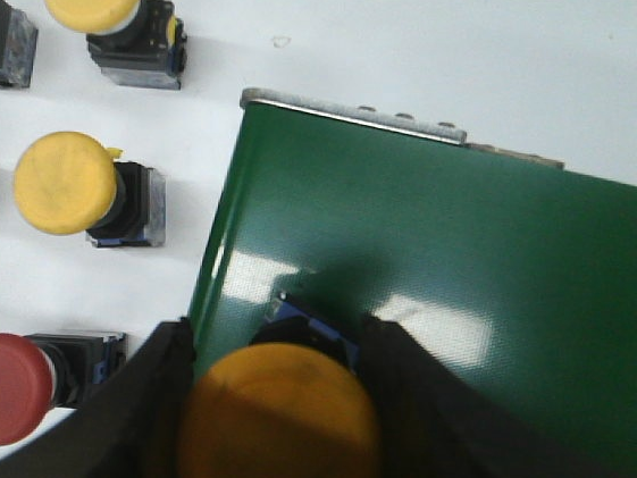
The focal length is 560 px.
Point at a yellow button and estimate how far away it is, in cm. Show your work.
Position in the image: (65, 182)
Opposite edges: (14, 183), (115, 183)
Apparent size = 115 - 14 = 101 px
True size ≈ 3.7 cm
Depth = focal length · true size / apparent size = 560 · 3.7 / 101 = 20.5 cm
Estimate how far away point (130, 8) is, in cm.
21.0
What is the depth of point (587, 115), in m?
0.253
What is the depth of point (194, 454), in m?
0.100
